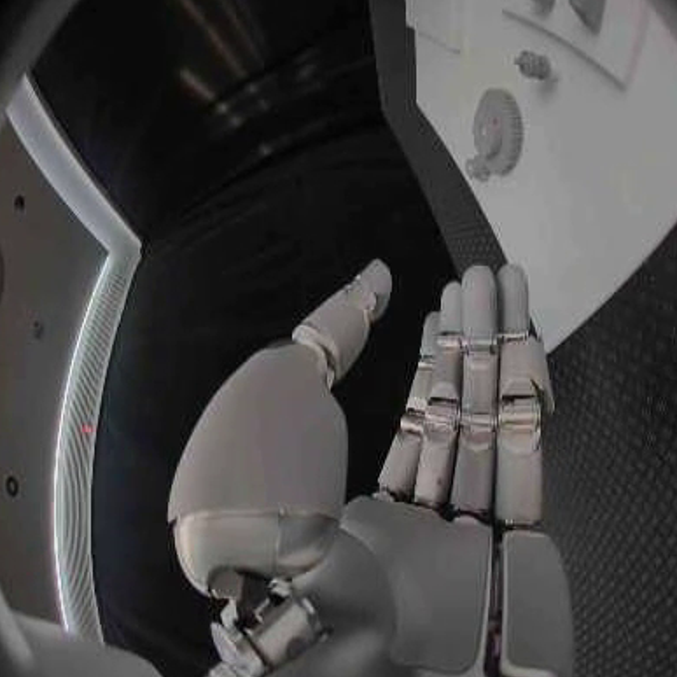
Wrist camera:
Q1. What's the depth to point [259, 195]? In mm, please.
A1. 1566 millimetres

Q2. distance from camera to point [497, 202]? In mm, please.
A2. 187 millimetres

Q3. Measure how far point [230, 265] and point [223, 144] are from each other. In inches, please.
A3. 26.9 inches

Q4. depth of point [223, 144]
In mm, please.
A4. 1327 millimetres

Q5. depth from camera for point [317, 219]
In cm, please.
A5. 146.6 centimetres

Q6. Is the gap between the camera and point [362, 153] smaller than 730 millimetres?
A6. no

